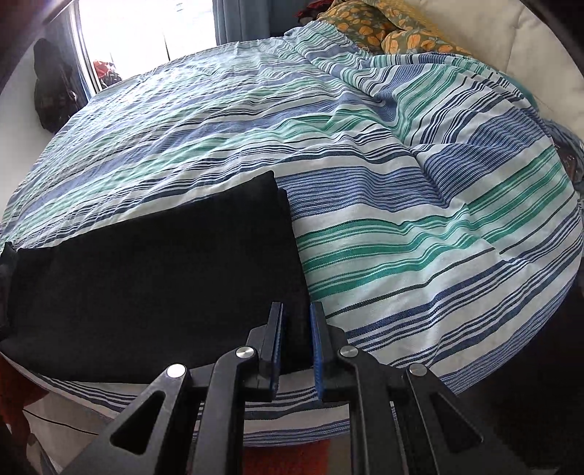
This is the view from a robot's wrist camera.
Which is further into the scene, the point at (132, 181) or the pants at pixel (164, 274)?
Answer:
The point at (132, 181)
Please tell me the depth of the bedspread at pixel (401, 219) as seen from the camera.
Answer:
168 millimeters
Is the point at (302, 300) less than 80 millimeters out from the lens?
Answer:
No
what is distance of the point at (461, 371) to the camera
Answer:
100 millimeters
